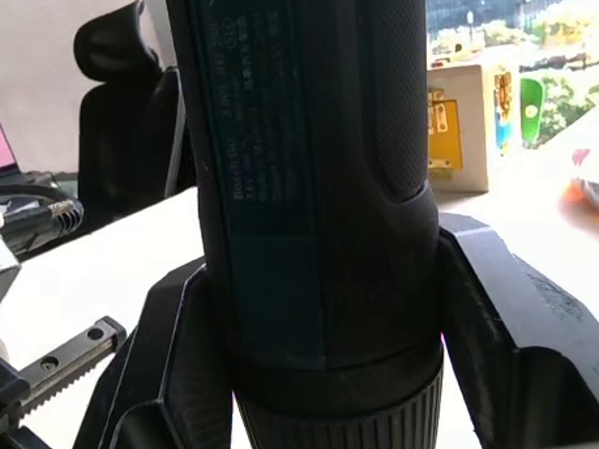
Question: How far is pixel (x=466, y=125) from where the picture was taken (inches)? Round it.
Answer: 21 in

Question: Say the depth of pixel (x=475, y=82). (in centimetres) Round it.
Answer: 52 cm

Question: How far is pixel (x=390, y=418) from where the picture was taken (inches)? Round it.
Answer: 3 in

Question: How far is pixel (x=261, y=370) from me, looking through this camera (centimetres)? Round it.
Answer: 8 cm

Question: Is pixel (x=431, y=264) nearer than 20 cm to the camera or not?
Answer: Yes

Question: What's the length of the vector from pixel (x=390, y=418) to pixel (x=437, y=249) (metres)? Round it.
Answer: 0.03 m

